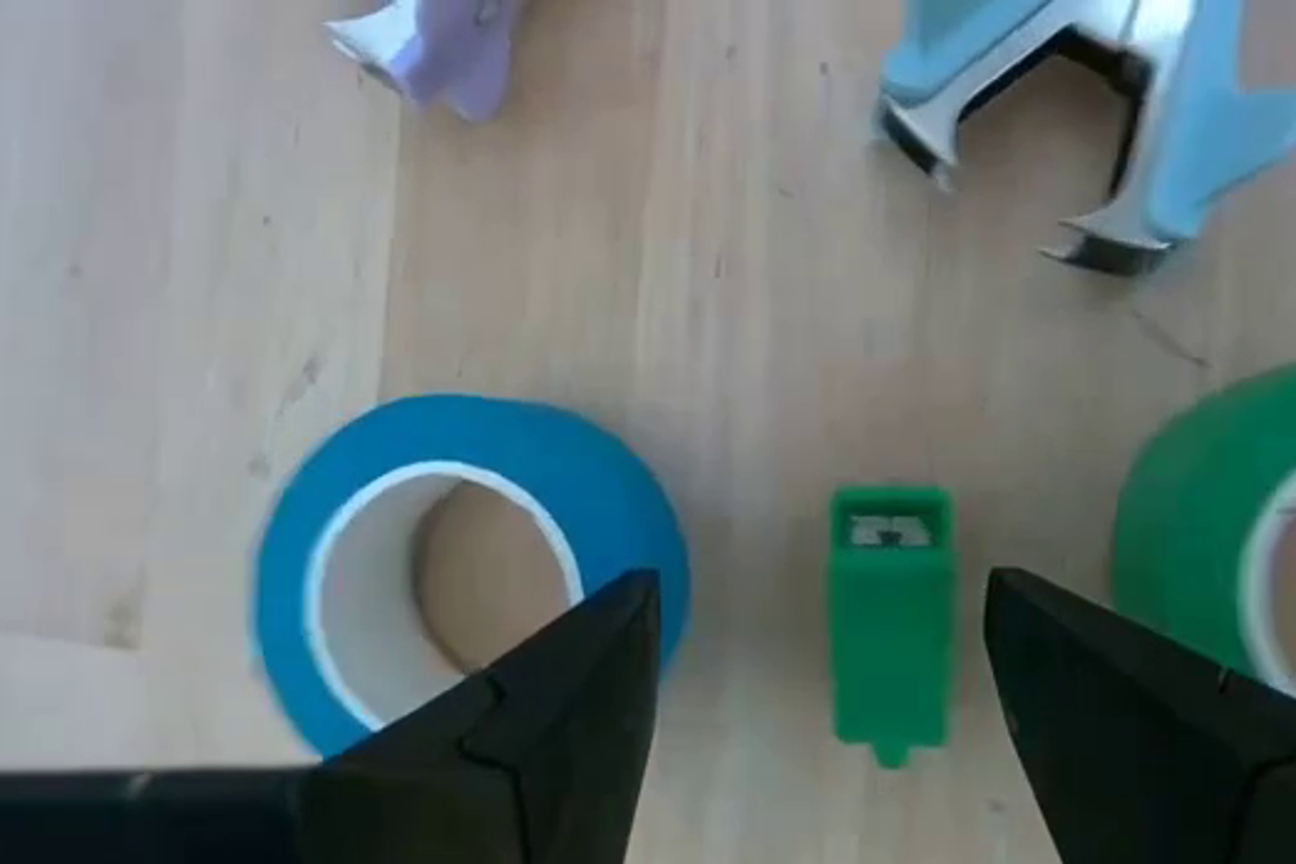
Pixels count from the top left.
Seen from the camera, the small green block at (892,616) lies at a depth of 105 millimetres.
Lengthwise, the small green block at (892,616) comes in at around 40 millimetres.
